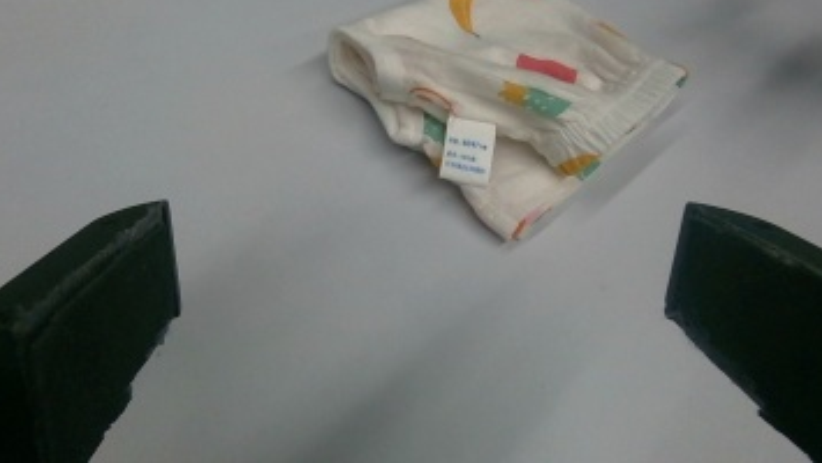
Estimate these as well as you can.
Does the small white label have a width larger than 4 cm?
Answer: no
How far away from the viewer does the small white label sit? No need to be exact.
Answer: 21 cm
